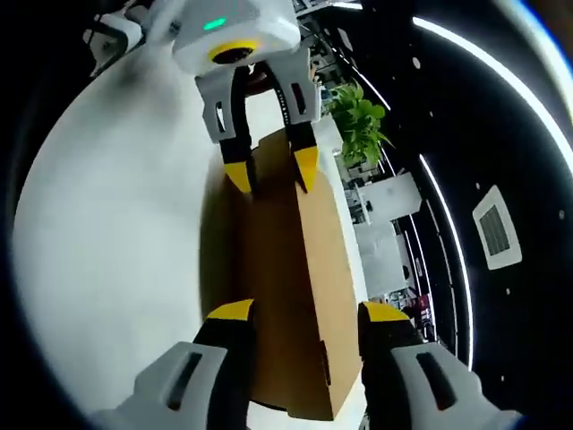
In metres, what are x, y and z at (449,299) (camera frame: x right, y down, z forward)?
(4.466, 2.408, 3.859)

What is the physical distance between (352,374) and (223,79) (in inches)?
11.96

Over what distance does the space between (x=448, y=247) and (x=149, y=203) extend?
18.427 feet

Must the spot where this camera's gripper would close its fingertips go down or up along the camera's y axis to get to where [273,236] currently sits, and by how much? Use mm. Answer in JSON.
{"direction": "up", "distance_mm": 39}

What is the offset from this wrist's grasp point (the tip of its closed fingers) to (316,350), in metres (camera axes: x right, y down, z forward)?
(0.001, 0.042, -0.014)

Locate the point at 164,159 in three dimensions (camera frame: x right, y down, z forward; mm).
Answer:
(-131, -58, 141)

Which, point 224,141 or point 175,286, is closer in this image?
point 175,286

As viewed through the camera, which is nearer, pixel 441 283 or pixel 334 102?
pixel 334 102

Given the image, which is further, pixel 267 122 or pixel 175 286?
pixel 267 122

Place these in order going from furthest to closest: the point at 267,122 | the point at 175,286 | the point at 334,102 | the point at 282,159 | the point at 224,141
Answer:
1. the point at 334,102
2. the point at 267,122
3. the point at 282,159
4. the point at 224,141
5. the point at 175,286

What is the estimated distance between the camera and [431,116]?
2388 mm

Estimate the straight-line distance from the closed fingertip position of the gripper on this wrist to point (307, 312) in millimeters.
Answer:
16

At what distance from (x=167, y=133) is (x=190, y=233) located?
111mm

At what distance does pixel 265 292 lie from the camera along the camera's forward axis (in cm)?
15.3

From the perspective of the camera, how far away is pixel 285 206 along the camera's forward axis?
6.84 inches

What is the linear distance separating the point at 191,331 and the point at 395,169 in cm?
578.2

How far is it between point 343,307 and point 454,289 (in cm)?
574.4

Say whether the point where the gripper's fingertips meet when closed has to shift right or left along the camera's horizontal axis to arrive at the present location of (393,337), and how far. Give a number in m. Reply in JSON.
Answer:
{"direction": "right", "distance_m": 0.030}

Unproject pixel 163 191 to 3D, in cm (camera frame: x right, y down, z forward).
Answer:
(-12.2, -2.5, 13.5)

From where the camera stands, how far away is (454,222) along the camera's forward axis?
307.5 cm

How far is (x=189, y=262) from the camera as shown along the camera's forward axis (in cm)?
14.3

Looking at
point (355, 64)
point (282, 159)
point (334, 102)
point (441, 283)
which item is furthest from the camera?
point (441, 283)

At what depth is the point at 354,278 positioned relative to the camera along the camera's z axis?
0.703m

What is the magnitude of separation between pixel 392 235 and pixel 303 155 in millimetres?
1151

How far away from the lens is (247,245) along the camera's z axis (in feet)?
0.599

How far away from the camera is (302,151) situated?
0.160 m

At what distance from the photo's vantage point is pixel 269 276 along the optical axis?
0.157 metres
